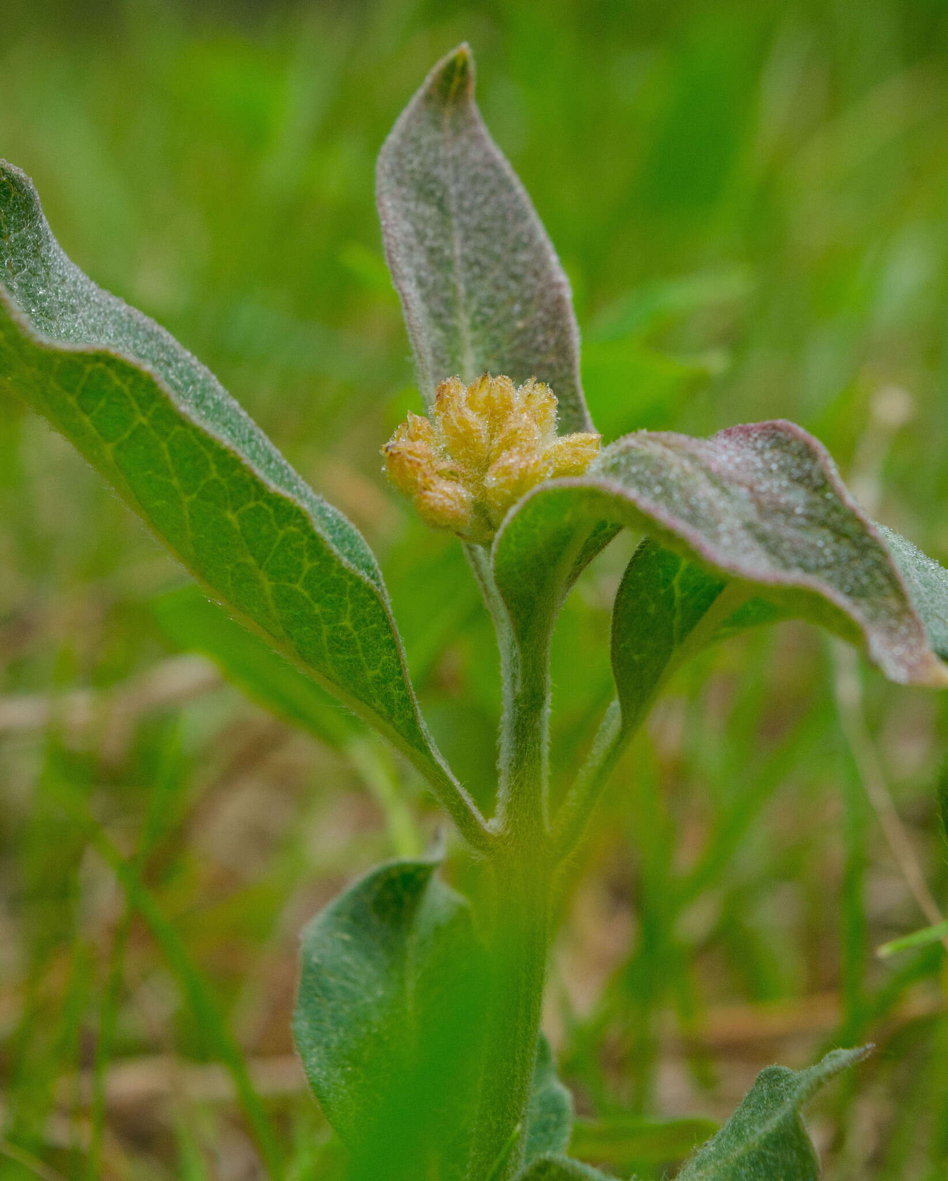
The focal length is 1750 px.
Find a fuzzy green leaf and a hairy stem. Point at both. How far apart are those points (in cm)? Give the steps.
Fuzzy green leaf: at (472, 251), depth: about 16.0 cm
Hairy stem: at (515, 896), depth: about 13.5 cm
Gap across the image: about 5.5 cm
Depth gap = 16.0 - 13.5 = 2.5 cm
Total distance = sqrt(gap across the image^2 + depth gap^2) = sqrt(5.5^2 + 2.5^2) = 6.0 cm
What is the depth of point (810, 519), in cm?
11.7
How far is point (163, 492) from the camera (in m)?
0.126
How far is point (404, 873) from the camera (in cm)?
15.7
